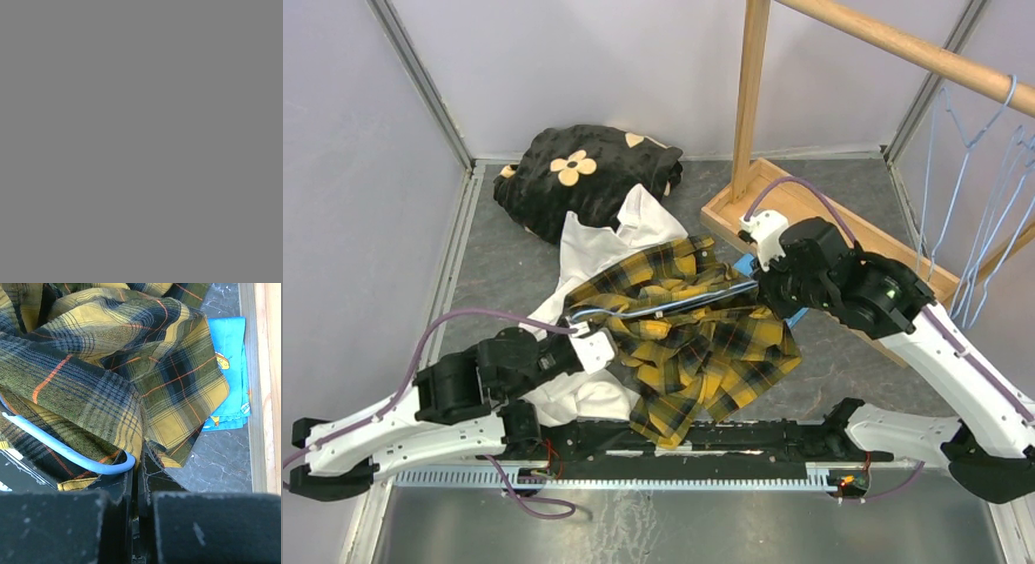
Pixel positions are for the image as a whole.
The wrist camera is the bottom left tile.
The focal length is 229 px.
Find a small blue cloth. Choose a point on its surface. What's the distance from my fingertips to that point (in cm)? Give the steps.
Where the fingertips would meet: pixel (136, 450), depth ≈ 14.9 cm
Small blue cloth: pixel (230, 359), depth ≈ 39.4 cm
Forward = object depth − fingertip depth = 39.4 − 14.9 = 24.5 cm
Right of the fingertips ≈ 15.9 cm
Down from the fingertips ≈ -12.8 cm
Distance = √(forward² + right² + down²) = √(24.5² + 15.9² + (-12.8)²) = 31.9 cm
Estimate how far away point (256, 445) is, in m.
0.400
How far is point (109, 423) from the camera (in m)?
0.110
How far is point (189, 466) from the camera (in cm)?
42.7
